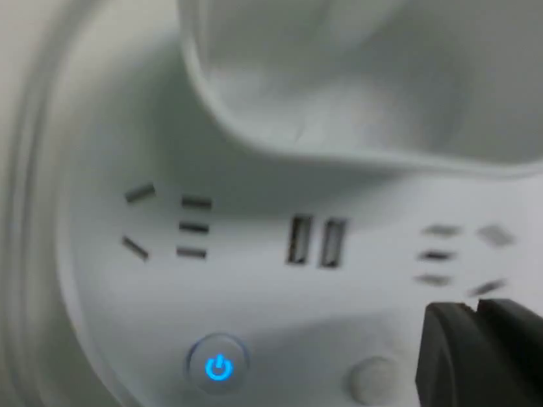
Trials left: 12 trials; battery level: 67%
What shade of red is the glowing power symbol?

The glowing power symbol is blue, not red.

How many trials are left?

12 trials

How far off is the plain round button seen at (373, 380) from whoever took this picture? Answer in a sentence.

The estimated depth of the plain round button seen at (373, 380) from the camera is 167 mm.

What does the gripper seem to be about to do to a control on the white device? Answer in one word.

Pressing

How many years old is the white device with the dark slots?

The photo can't tell me how old the device is.

